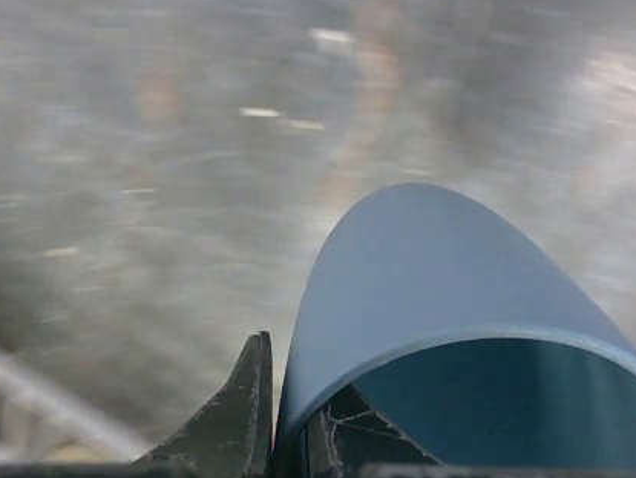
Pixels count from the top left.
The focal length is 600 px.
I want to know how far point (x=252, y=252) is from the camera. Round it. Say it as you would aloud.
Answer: Thirty-one centimetres.
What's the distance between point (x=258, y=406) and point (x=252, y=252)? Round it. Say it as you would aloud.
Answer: Twenty-two centimetres.
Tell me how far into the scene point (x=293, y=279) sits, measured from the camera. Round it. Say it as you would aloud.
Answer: Thirty-one centimetres.
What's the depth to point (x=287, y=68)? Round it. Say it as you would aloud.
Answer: Twenty-seven centimetres.
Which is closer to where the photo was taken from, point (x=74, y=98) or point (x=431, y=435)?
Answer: Point (x=431, y=435).
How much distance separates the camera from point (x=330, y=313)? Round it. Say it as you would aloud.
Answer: Twelve centimetres.
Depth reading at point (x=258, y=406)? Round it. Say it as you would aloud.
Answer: Ten centimetres.
